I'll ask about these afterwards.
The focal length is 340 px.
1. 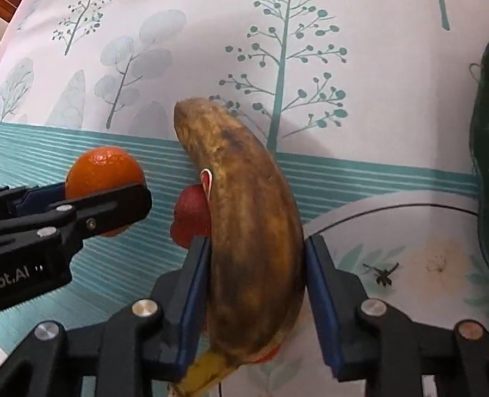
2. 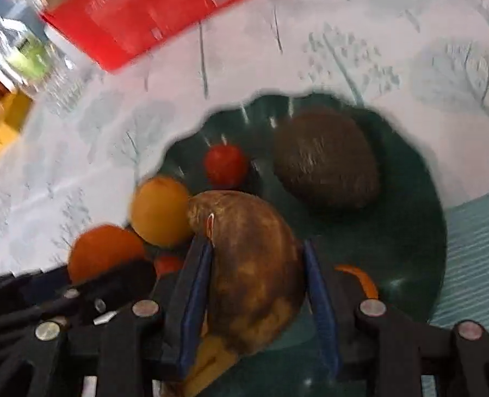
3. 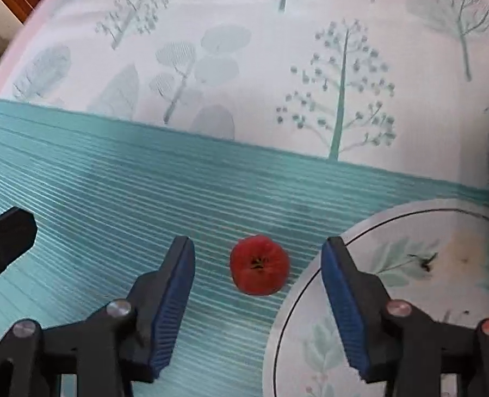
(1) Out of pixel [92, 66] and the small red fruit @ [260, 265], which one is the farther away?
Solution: pixel [92, 66]
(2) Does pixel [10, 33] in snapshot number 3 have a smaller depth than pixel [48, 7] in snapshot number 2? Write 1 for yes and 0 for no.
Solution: 0
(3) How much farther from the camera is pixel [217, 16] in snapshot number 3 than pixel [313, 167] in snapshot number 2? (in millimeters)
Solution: 84 millimeters
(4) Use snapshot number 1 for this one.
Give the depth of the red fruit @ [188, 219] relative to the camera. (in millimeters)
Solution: around 159 millimeters
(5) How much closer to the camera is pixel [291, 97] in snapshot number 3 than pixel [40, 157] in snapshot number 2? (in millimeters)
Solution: 226 millimeters
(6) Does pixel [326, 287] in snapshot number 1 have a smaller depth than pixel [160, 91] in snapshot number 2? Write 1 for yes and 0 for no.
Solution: 1
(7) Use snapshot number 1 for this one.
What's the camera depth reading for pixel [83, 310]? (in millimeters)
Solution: around 211 millimeters
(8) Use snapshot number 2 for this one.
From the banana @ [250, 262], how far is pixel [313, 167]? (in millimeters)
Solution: around 97 millimeters
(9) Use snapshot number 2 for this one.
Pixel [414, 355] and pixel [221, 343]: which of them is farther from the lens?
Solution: pixel [221, 343]
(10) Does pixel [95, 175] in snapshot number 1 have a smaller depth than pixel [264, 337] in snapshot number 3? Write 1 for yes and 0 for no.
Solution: 1
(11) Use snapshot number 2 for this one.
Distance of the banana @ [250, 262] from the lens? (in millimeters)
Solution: around 107 millimeters
